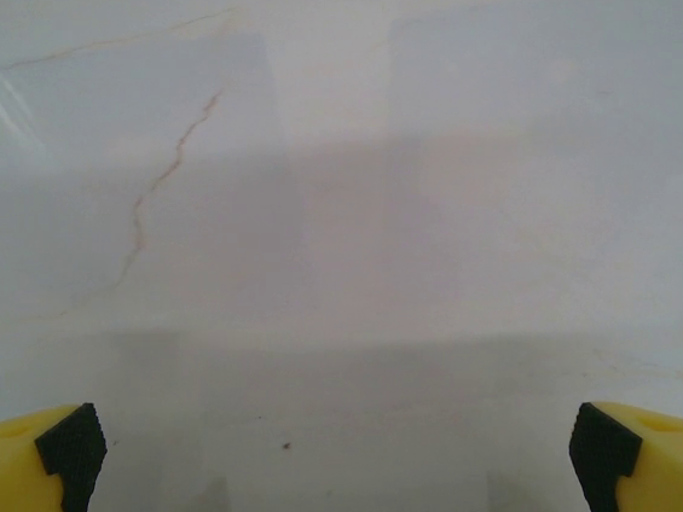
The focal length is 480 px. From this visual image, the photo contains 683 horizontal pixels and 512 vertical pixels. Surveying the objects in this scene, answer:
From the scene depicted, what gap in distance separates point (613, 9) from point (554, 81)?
6.2 centimetres

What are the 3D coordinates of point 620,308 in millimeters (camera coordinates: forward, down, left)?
(144, 16, -83)

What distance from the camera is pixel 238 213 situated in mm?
172

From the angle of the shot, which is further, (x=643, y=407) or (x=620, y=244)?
(x=620, y=244)

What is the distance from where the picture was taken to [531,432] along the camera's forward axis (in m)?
0.127

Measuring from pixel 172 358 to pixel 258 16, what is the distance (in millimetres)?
182

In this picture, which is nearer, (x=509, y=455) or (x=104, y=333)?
(x=509, y=455)

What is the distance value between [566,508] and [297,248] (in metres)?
0.105

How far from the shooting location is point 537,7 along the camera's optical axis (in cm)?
22.8

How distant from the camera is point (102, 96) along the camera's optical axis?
0.213 meters

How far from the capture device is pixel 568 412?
129 millimetres

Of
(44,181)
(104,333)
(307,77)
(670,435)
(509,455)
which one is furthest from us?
(307,77)

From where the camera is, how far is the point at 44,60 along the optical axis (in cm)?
23.1

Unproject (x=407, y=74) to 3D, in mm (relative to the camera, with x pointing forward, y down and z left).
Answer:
(207, -79, -29)

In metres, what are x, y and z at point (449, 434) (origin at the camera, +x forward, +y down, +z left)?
(0.128, 0.047, -0.029)

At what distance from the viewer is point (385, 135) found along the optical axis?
0.616ft

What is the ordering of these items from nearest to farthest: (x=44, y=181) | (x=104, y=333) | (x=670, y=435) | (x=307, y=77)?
(x=670, y=435) → (x=104, y=333) → (x=44, y=181) → (x=307, y=77)

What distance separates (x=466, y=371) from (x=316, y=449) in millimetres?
47

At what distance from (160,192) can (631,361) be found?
16.6 cm

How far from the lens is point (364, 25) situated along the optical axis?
9.01 inches

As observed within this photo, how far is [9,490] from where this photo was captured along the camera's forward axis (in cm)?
6.8

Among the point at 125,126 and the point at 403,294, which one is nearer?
the point at 403,294

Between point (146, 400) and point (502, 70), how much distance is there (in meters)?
0.188
